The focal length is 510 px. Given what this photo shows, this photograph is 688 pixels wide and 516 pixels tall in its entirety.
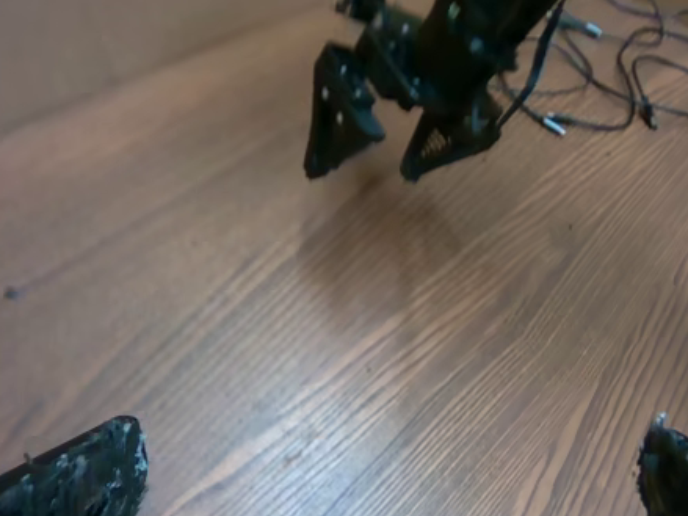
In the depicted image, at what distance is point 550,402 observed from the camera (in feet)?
1.285

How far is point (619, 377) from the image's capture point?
0.408 meters

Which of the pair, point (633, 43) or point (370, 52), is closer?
point (370, 52)

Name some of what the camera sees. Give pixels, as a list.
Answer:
- cables (651, 79)

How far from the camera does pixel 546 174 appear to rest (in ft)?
1.757

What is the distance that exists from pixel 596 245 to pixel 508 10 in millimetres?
289

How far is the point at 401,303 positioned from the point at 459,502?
6.38 inches

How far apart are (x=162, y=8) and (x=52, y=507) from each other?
0.565 meters

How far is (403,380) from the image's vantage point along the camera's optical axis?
15.57 inches

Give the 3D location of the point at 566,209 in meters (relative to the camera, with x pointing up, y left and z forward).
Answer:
(0.051, -0.232, 0.509)

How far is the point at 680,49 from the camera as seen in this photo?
709 millimetres

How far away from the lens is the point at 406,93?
305mm

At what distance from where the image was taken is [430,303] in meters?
0.436

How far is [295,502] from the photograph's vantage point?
343mm

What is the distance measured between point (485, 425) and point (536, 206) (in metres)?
0.242

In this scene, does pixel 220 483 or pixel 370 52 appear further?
pixel 220 483

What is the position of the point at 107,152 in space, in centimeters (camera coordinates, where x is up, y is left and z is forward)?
(9.8, 21.9, 50.3)

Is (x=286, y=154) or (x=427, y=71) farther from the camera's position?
(x=286, y=154)
